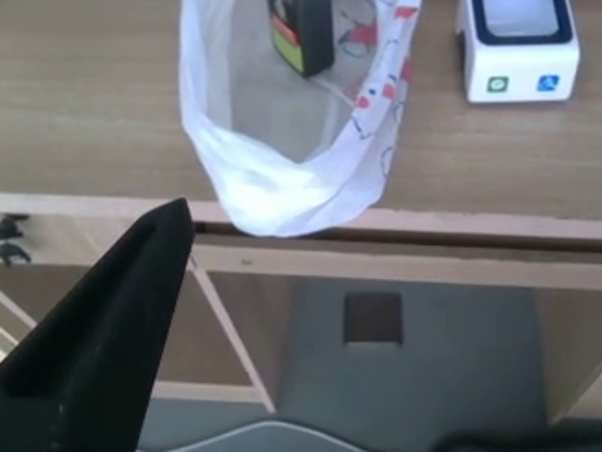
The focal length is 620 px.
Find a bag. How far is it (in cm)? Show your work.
Position in the image: (290, 134)
Opposite edges: (181, 66), (407, 66)
Span in the image = 407 - 181 = 226 px
Actual span ≈ 17.6 cm
Depth = focal length · actual span / span in the image = 620 · 17.6 / 226 = 48.3 cm
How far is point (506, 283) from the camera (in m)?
0.613
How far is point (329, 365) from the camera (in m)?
1.168
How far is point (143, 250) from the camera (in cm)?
11.3
